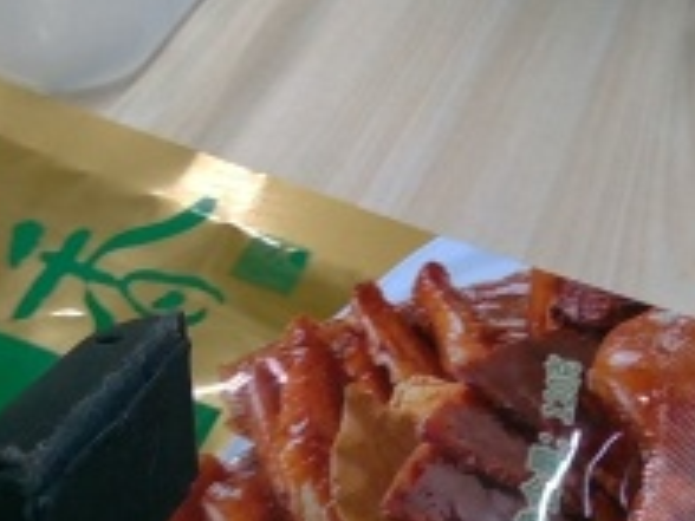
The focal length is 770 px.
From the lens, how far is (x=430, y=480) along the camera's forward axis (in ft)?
0.448

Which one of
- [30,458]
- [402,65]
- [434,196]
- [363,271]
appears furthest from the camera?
[402,65]

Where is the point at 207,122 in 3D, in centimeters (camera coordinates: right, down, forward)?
(-3.3, -3.3, 19.4)

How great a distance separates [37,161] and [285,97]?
0.061 meters

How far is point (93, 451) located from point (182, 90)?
14.1 centimetres

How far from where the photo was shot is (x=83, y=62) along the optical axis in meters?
0.190

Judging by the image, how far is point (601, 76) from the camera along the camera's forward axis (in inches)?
8.65

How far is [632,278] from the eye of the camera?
0.590 ft

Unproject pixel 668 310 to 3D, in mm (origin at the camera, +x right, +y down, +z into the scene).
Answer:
(76, 12, 175)

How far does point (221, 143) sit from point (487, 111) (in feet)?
0.230

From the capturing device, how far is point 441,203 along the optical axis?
0.187 metres

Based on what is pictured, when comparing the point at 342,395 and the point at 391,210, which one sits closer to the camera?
the point at 342,395

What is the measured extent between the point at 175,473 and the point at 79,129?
0.116m

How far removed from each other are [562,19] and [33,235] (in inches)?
6.31

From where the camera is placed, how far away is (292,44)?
213 millimetres

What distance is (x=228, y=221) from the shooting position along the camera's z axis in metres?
0.174

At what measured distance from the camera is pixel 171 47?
20.7 cm

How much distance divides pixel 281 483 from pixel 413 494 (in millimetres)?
23

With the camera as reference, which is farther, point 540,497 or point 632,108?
point 632,108

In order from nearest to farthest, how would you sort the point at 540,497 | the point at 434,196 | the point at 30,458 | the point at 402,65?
1. the point at 30,458
2. the point at 540,497
3. the point at 434,196
4. the point at 402,65

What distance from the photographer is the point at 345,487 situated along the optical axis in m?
0.135

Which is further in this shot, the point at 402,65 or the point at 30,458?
the point at 402,65

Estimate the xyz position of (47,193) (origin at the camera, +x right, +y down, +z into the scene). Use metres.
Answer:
(-0.063, -0.014, 0.172)
